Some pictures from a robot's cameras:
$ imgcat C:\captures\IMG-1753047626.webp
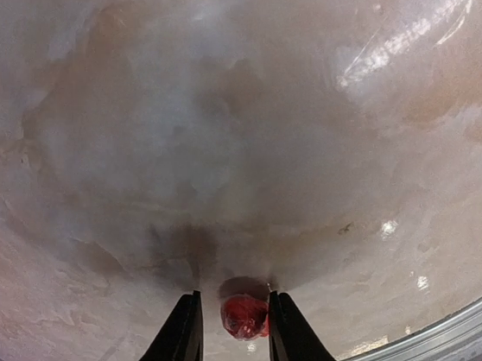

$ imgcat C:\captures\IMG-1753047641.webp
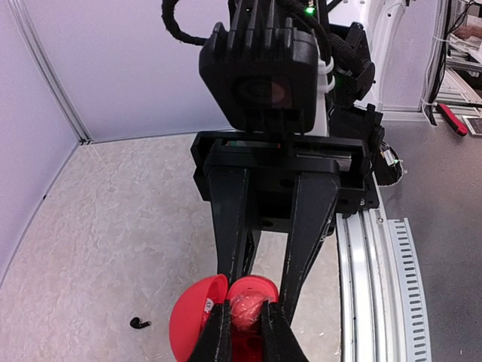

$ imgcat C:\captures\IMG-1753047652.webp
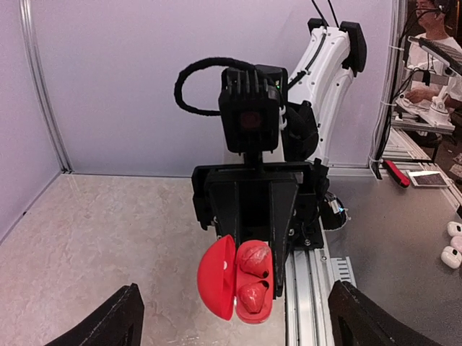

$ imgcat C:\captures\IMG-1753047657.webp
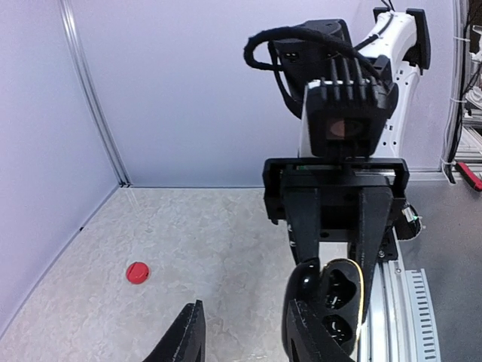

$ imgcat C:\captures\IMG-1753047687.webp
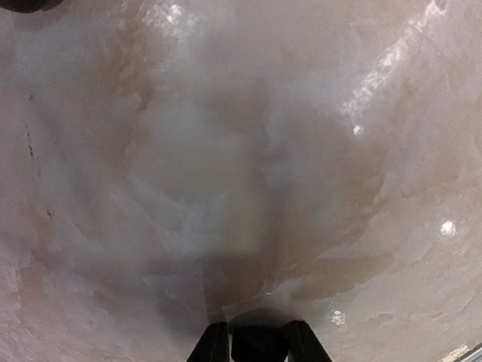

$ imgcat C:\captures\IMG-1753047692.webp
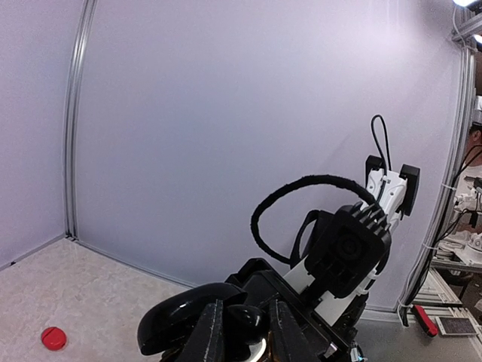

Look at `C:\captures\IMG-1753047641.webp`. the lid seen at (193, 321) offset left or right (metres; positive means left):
0.02
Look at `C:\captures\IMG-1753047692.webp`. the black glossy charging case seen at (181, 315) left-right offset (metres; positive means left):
0.02
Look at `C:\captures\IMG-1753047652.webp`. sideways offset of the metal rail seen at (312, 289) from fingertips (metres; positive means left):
-0.14
